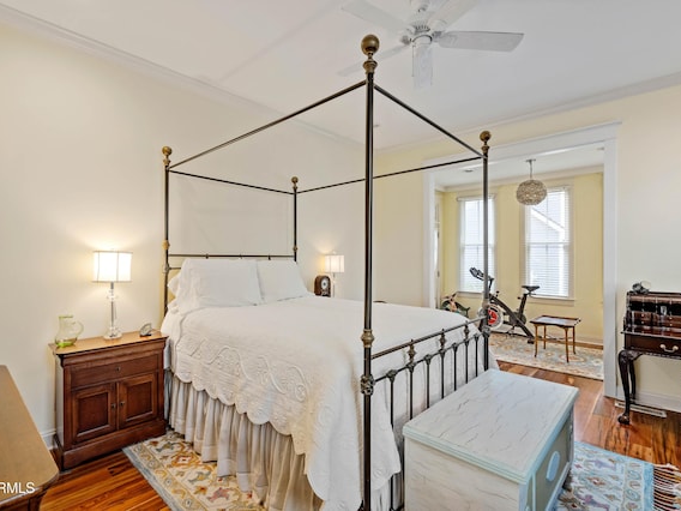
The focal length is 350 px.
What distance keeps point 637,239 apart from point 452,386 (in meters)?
2.49

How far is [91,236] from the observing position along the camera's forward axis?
2.58m

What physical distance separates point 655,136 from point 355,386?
144 inches

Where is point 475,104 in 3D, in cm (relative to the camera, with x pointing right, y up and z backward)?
(141, 158, -379)

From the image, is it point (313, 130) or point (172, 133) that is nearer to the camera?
point (172, 133)

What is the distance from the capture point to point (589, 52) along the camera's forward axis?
283 cm

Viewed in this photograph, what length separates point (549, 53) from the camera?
2827mm

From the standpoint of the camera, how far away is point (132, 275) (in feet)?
9.23

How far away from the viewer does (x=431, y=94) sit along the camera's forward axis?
3540 millimetres

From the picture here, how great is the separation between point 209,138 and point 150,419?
2.45 m

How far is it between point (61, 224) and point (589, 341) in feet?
23.0

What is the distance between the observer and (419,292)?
4.94 m

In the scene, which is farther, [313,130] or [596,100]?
[313,130]

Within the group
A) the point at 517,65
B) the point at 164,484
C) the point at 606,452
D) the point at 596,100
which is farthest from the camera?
the point at 596,100

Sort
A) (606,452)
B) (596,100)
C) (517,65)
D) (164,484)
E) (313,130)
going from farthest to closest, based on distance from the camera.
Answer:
(313,130) > (596,100) > (517,65) > (606,452) > (164,484)

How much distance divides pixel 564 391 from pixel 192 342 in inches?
94.0

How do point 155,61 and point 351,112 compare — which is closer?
point 155,61

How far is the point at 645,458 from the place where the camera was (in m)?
2.48

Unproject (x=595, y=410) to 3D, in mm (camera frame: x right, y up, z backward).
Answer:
(2249, -1375, -3250)

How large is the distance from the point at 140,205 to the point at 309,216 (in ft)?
6.56

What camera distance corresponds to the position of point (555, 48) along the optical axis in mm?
2761

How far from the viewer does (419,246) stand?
496cm

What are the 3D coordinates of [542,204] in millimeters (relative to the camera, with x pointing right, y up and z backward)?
(3456, 877, -6259)
